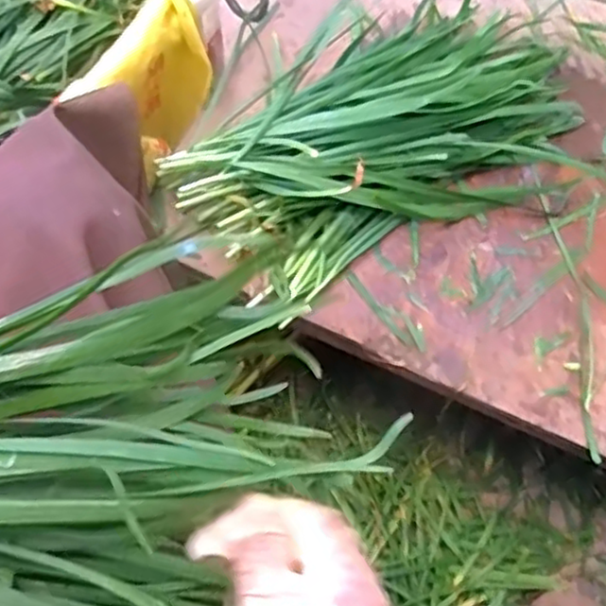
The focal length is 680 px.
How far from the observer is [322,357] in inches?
31.12

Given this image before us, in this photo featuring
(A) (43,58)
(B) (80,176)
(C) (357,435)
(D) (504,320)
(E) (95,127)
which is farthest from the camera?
(C) (357,435)

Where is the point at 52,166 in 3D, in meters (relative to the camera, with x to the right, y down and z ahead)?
(-0.156, -0.085, 0.431)

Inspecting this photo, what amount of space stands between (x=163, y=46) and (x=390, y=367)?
0.314 meters

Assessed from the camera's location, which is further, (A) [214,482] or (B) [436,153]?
(B) [436,153]

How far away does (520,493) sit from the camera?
743mm

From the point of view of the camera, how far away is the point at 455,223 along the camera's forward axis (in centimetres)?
57.0

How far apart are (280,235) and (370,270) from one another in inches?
3.08

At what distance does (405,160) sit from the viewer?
0.560 metres

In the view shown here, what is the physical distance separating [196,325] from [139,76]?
300 millimetres

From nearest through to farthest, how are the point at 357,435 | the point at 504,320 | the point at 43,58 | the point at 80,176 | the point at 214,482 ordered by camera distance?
1. the point at 214,482
2. the point at 80,176
3. the point at 504,320
4. the point at 43,58
5. the point at 357,435

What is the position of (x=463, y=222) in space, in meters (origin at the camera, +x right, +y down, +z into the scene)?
(0.135, -0.067, 0.568)

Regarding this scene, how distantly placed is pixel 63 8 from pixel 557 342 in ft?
1.745

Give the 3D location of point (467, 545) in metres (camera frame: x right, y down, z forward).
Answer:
(0.173, 0.254, 0.702)

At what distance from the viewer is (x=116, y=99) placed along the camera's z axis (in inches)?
19.88

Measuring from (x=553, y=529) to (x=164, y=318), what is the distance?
1.883ft

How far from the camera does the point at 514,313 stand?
21.15 inches

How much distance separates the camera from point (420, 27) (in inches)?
25.22

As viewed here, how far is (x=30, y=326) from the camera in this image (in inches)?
12.10

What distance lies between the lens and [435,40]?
613 millimetres

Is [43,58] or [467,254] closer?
[467,254]

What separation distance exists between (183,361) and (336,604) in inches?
4.84

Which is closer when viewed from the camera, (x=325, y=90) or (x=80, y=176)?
(x=80, y=176)
